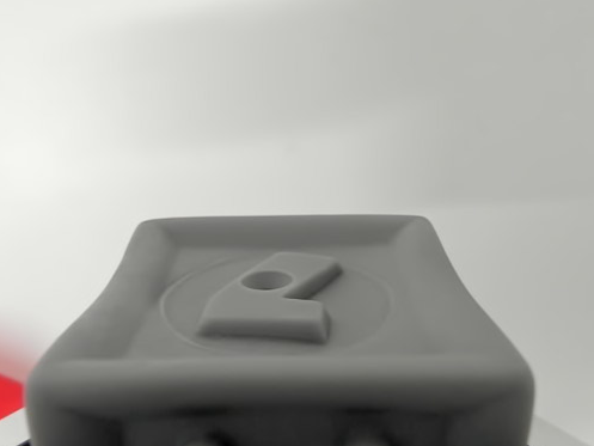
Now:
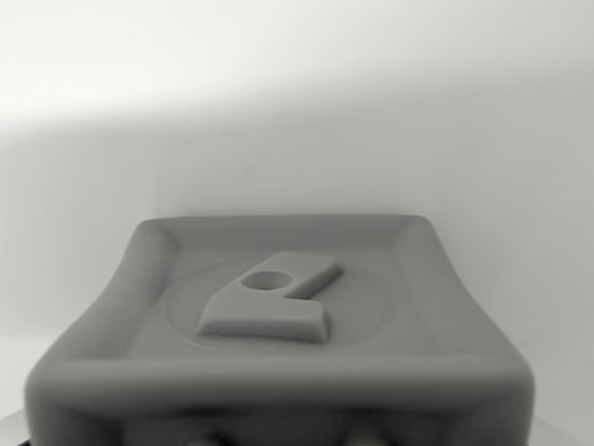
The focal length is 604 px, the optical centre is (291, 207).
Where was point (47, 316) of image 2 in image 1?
[216, 160]
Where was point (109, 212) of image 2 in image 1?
[251, 92]
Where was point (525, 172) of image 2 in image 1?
[489, 46]
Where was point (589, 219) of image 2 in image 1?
[529, 71]
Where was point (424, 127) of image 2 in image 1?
[429, 24]
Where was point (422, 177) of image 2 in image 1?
[430, 55]
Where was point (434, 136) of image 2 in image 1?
[435, 29]
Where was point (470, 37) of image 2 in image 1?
out of view
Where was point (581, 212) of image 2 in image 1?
[524, 67]
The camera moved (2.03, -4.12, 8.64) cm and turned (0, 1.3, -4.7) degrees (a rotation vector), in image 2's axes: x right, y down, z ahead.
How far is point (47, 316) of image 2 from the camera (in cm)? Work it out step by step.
Match in image 1: (216, 160)
Lens distortion: small
Corrected for the turn = (216, 160) rotated by (0, -1.3, 4.7) degrees = (206, 153)
Disparity in y = 153 - 316 = -163 px
Pixels from centre = 153 - 207 = -54 px
Depth = (focal length × move down - pixels from centre × move ahead) / disparity = (604 × (-4.12) - (-54) × 8.64) / (-163) = (-2488.48 - (-466.56)) / (-163) = -2021.92 / (-163) = 12.4 cm
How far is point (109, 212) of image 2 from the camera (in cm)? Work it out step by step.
Match in image 1: (251, 92)
Lens distortion: small
Corrected for the turn = (251, 92) rotated by (0, -1.3, 4.7) degrees = (247, 88)
Disparity in x = 247 - 109 = 138 px
Pixels from centre = 247 - 291 = -44 px
Depth = (focal length × move right - pixels from centre × move ahead) / disparity = (604 × 2.03 - (-44) × 8.64) / 138 = (1226.12 - (-380.16)) / 138 = 1606.28 / 138 = 11.6 cm
